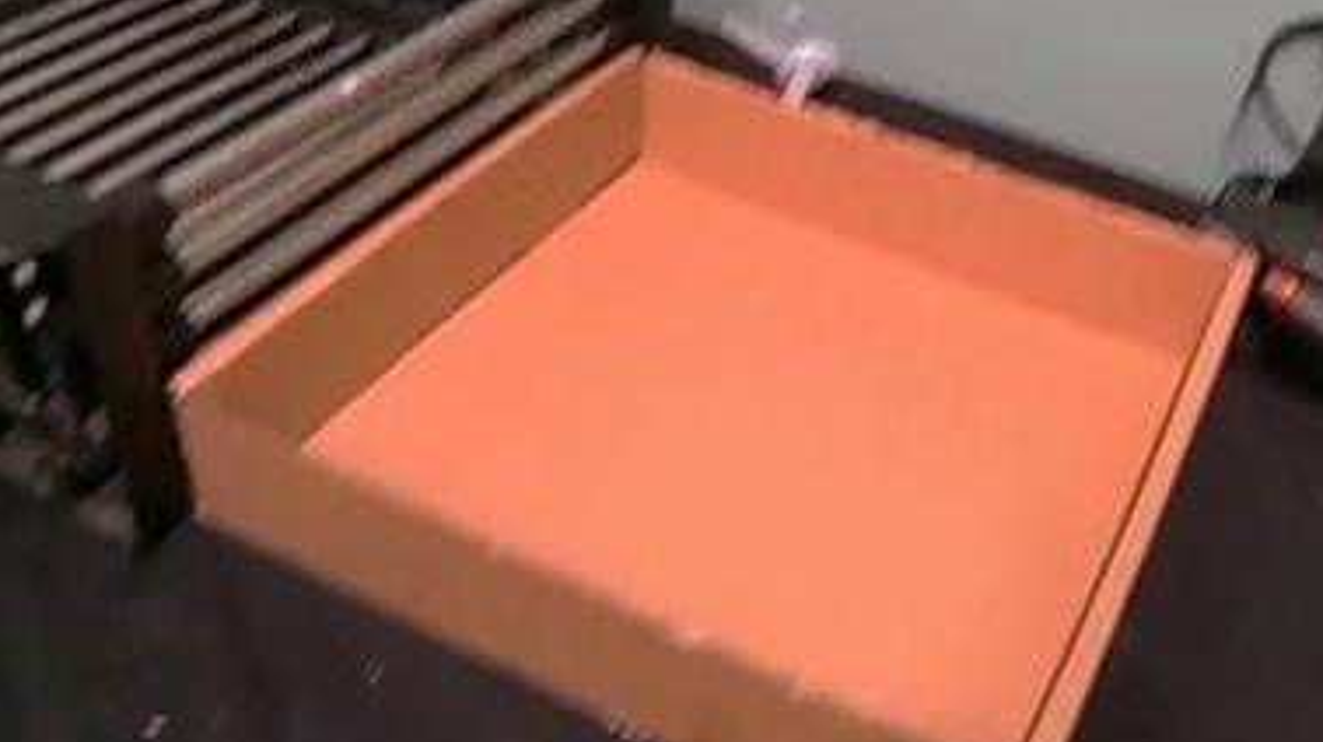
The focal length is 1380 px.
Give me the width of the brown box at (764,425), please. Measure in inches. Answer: 7.9
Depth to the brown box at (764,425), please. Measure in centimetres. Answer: 36.1
